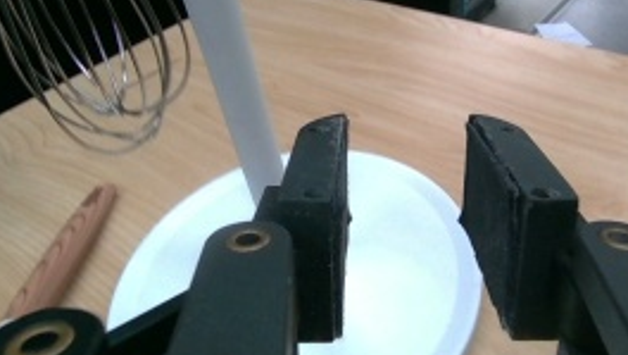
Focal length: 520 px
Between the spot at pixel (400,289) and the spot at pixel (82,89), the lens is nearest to the spot at pixel (400,289).
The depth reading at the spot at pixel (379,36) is 0.520 m.
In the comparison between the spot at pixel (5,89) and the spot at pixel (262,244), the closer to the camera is the spot at pixel (262,244).
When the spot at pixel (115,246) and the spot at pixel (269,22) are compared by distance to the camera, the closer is the spot at pixel (115,246).
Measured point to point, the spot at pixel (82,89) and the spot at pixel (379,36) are 0.305 m apart.
